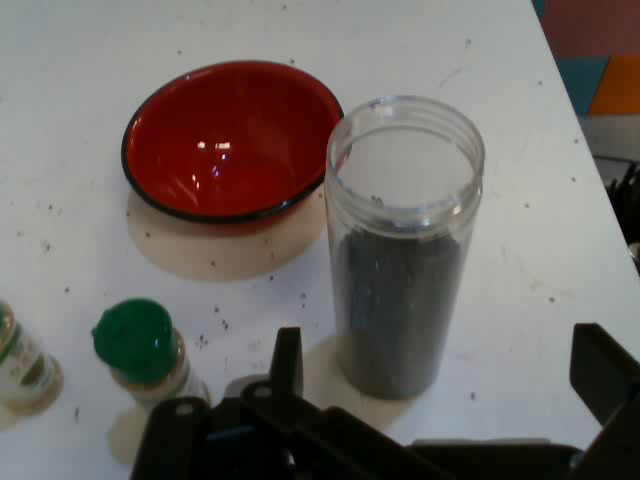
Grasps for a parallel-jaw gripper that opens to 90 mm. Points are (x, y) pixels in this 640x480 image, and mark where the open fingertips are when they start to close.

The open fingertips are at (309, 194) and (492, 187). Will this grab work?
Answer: Yes

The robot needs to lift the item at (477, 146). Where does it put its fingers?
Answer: [[305, 191], [504, 201]]

